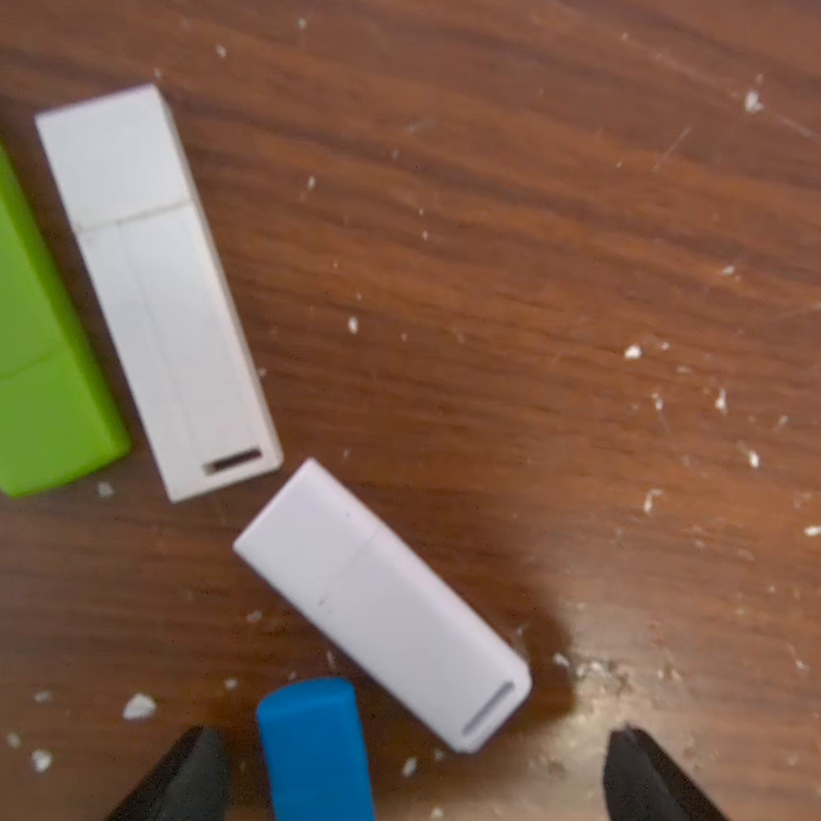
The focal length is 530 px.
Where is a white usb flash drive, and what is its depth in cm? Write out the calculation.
Pixel: (110, 139)
Opposite edges: (103, 310), (221, 269)
Size in pixels = √((221 − 103)² + (310 − 269)²) = 125 px
Actual size ≈ 1.7 cm
Distance = focal length × actual size ÷ size in pixels = 530 × 1.7 ÷ 125 = 7.2 cm
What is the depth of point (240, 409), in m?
0.08
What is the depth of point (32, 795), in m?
0.09
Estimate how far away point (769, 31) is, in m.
0.10
